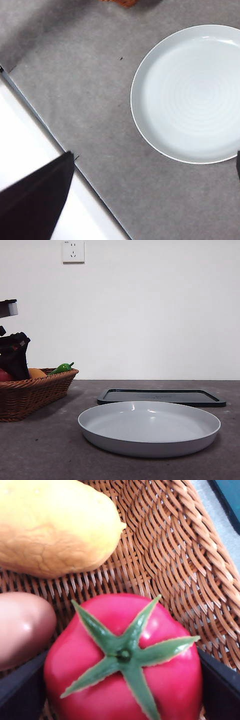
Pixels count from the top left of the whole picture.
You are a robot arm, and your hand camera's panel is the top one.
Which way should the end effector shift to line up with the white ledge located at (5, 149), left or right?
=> left
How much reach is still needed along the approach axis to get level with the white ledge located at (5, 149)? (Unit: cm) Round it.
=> 27
